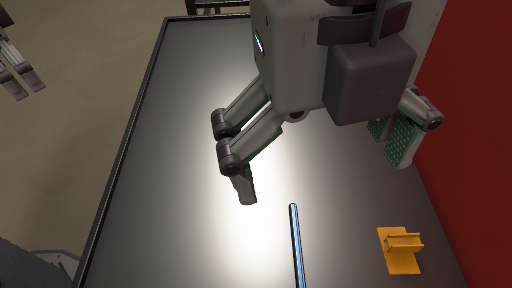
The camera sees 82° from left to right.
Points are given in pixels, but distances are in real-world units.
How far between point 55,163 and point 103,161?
0.28 metres

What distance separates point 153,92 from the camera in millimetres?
795

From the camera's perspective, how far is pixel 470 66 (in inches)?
17.23

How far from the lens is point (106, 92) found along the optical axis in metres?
2.08

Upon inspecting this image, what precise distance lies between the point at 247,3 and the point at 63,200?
1.35 meters

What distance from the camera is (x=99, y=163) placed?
1686 millimetres

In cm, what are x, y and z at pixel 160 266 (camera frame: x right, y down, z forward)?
(-16.4, 21.0, 50.7)

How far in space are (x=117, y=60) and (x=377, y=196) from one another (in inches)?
91.02

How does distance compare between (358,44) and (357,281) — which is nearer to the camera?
(358,44)

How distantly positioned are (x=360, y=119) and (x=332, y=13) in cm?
5.0

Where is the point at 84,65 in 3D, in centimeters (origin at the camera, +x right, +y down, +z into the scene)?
(-132.9, -60.8, 229.4)

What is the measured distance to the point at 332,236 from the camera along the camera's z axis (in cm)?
52.6

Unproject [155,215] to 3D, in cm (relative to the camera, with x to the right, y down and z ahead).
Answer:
(-19.3, 13.7, 56.8)

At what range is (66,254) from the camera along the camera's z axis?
3.615ft

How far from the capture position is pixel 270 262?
50.3 centimetres

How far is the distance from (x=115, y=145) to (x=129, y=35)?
1.24m

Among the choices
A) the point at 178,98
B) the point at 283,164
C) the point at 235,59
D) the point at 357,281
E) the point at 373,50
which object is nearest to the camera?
the point at 373,50

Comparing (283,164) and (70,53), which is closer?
(283,164)

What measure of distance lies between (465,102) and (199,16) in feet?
2.77

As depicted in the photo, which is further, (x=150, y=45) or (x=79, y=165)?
(x=150, y=45)

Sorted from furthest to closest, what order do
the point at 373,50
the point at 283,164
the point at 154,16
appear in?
the point at 154,16, the point at 283,164, the point at 373,50

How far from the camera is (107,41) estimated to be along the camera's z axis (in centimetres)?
249.5

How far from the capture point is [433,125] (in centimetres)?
19.9
